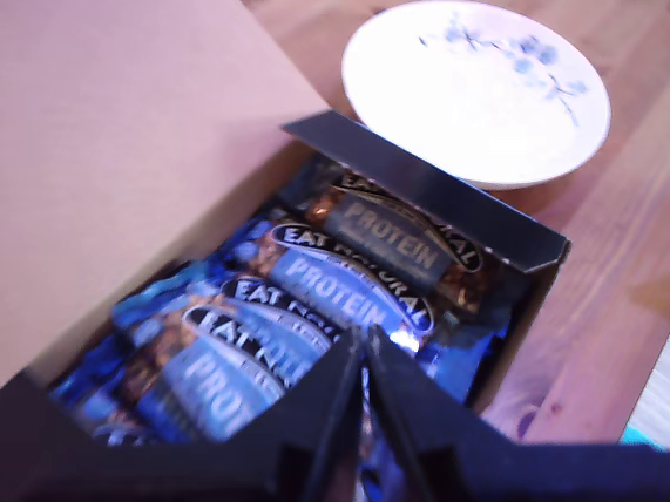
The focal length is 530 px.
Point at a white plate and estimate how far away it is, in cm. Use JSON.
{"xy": [468, 85], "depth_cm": 42.8}
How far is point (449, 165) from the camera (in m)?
0.373
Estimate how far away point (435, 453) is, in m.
0.066
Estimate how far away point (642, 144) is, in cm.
42.0
